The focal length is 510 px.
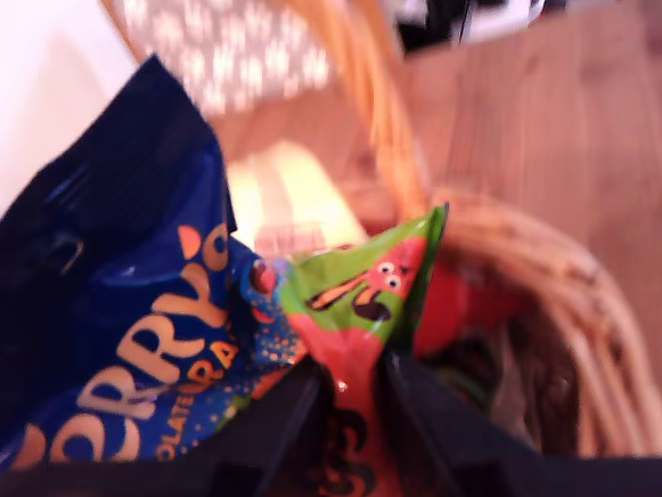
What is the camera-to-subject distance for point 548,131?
364 millimetres

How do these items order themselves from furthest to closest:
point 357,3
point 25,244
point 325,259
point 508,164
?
point 357,3
point 508,164
point 325,259
point 25,244

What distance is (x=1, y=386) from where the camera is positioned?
10.0cm

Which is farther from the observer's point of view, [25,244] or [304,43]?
[304,43]

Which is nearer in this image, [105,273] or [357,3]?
[105,273]

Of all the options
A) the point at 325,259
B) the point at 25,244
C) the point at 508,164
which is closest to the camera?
the point at 25,244

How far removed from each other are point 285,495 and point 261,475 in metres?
0.02

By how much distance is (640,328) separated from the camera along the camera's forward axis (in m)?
0.25

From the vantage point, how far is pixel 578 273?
151 mm

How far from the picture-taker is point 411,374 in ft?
0.36

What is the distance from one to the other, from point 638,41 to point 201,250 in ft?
1.32

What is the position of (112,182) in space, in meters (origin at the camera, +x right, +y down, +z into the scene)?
(-0.047, -0.014, 0.112)

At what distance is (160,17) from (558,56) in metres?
0.44

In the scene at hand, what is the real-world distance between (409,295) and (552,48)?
389 millimetres

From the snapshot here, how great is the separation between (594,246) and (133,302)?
256mm

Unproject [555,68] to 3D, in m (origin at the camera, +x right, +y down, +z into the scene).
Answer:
(0.178, -0.142, 0.408)

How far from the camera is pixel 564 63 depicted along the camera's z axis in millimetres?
408

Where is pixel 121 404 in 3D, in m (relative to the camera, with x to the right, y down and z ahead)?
(-0.045, 0.034, 0.113)

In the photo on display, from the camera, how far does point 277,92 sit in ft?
1.99

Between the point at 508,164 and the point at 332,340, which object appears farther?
the point at 508,164

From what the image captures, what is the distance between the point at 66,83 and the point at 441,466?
0.69 m

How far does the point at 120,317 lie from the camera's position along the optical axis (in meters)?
0.12

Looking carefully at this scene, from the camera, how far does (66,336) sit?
0.363 ft
